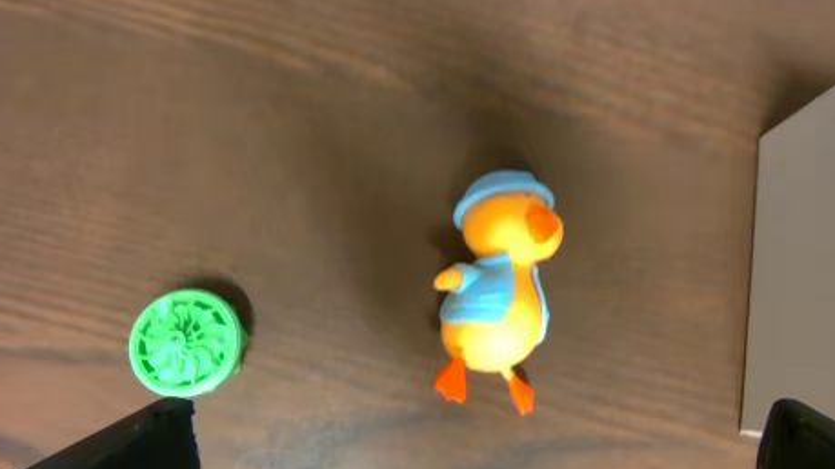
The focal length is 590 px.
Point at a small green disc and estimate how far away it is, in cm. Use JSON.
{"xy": [188, 339], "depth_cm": 28.7}
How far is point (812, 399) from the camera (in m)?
0.278
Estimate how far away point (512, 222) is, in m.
0.298
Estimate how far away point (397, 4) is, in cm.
38.0
